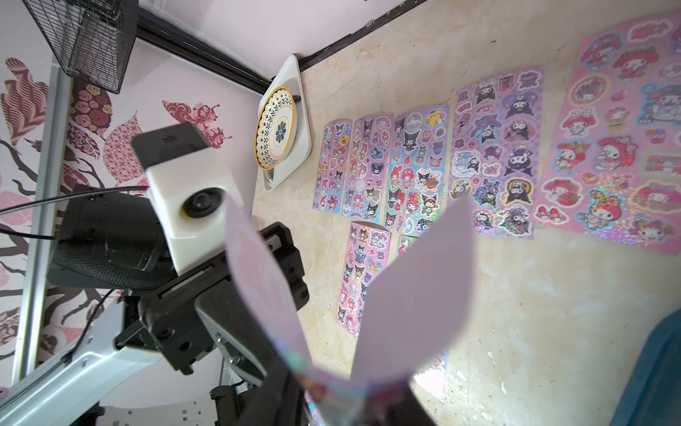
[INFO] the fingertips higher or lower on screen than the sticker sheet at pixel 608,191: lower
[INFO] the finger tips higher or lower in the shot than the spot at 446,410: higher
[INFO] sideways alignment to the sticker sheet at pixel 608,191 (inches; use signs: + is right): 9.2
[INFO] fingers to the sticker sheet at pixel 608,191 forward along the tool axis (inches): 4.9
